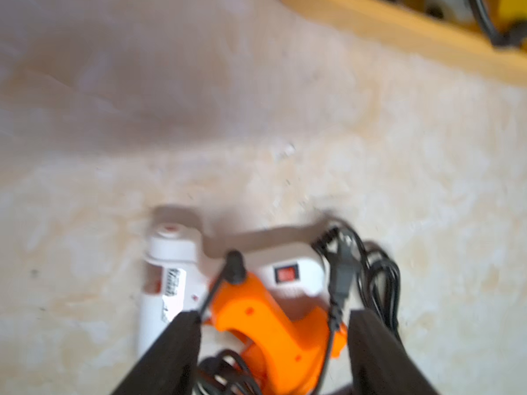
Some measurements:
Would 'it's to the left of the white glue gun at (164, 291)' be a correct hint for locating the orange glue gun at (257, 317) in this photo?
No.
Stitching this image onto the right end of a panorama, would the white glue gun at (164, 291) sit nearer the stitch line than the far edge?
Yes.
